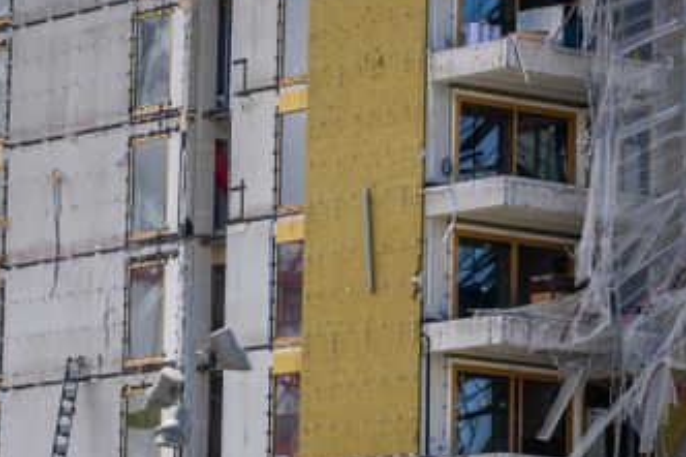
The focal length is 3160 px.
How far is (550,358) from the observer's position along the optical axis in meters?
72.5

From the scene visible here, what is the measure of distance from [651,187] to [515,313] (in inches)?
173

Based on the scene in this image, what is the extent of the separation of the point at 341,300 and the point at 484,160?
4709mm

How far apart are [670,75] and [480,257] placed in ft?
19.9

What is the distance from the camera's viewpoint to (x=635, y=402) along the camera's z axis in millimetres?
69456

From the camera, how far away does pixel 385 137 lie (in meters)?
74.0

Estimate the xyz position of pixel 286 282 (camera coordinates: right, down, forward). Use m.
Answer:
(-1.37, 1.29, 76.07)

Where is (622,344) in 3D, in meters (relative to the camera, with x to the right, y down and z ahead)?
(6.24, 2.58, 70.69)

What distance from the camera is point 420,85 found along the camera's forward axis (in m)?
73.2

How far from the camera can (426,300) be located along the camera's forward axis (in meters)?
72.5

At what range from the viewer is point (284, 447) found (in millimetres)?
75436

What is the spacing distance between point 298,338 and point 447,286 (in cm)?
458

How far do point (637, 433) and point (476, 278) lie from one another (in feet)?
16.9

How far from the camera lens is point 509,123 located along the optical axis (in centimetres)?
7409

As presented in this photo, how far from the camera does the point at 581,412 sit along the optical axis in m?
73.0

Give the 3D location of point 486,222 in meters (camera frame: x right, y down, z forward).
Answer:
(3.31, -0.14, 72.93)

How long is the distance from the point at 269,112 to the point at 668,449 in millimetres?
13131

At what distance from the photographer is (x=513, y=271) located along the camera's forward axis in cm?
7364
